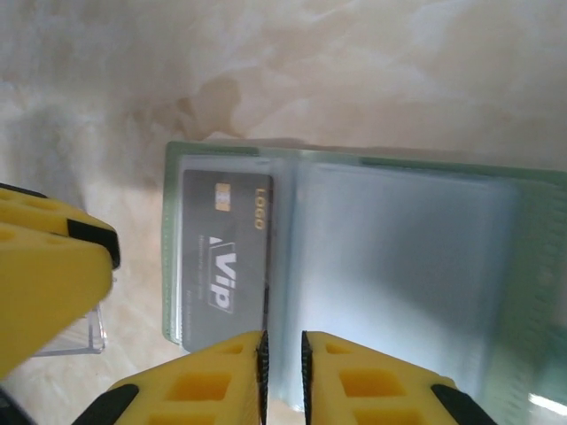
<question>How far does the camera sit from the surface at (352, 123)? I need it in meters. Format: JSON</question>
<answer>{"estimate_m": 0.120}</answer>
<question>Please determine how far apart the surface at (238, 205) and the surface at (352, 123) are. I need it in meters. Format: JSON</question>
<answer>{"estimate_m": 0.054}</answer>
<question>In terms of depth, which comes first from the camera: the surface at (241, 68) or the surface at (33, 223)? Format: JSON</question>
<answer>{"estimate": "surface at (33, 223)"}</answer>
